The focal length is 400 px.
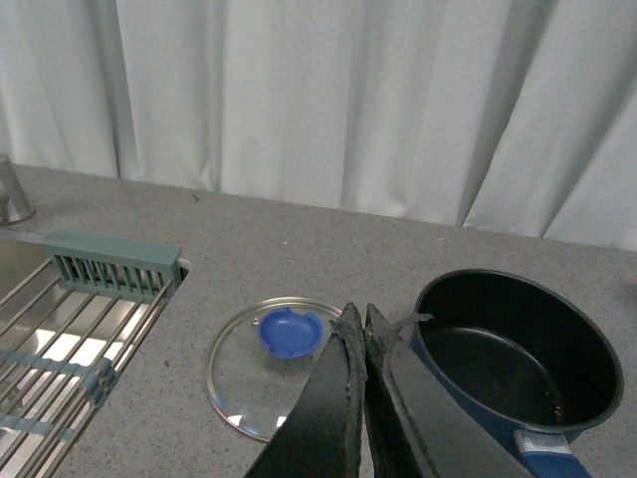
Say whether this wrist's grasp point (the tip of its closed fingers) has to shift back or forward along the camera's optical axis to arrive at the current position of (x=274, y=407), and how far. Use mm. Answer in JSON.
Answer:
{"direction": "forward", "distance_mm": 264}

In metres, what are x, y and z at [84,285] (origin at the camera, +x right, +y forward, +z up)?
(-0.339, 0.572, -0.058)

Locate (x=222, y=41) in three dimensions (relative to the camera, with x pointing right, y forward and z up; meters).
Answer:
(-0.130, 0.537, 0.278)

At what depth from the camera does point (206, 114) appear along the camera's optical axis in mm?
610

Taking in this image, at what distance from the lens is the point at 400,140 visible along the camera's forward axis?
22.72 inches

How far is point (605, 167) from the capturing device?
532 millimetres

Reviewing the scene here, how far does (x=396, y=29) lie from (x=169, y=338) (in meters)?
0.460

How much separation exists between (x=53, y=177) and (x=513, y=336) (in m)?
0.750

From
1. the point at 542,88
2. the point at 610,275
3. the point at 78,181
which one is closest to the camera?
the point at 542,88

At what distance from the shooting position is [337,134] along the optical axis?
0.576 metres

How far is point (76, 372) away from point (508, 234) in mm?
626

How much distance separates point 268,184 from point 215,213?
0.098 meters

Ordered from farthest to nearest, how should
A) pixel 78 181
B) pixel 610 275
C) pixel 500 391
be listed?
pixel 78 181
pixel 610 275
pixel 500 391

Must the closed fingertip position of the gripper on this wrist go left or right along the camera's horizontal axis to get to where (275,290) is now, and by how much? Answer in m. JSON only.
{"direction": "left", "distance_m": 0.063}

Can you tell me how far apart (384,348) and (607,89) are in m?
0.589

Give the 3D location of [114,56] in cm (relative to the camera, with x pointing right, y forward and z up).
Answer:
(-30.1, 58.3, 28.0)

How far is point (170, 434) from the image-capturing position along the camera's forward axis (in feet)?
1.122

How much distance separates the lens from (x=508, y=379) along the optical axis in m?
0.405

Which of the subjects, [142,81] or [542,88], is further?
[142,81]

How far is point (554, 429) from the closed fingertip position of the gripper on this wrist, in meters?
0.257

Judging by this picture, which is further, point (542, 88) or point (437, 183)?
point (437, 183)

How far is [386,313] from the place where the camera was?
1.556 ft

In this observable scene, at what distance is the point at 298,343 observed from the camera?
1.222 feet

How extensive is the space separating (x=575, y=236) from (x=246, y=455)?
575 millimetres

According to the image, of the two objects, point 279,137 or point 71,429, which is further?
point 279,137

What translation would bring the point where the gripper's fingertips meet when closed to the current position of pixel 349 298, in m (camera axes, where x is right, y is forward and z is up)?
(0.029, 0.389, -0.047)

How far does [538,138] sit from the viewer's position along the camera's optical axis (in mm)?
524
